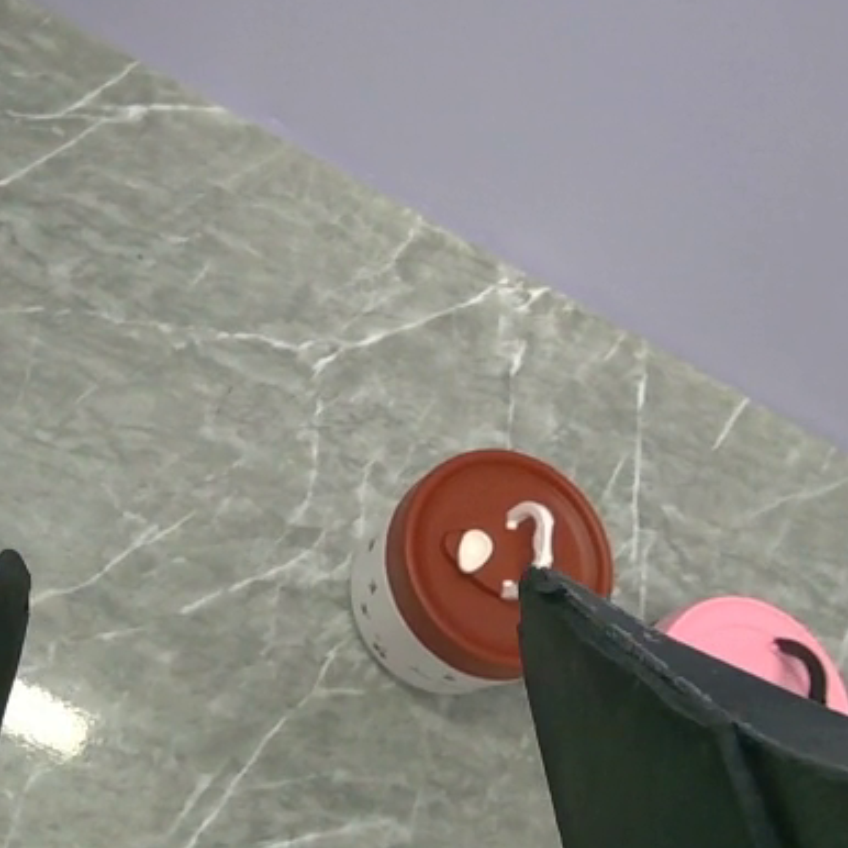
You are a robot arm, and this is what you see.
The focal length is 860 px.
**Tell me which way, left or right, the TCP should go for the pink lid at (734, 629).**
right

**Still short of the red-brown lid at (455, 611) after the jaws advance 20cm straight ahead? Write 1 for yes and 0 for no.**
0

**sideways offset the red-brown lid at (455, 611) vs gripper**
7.6cm to the right

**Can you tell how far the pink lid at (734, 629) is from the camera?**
around 46.8cm

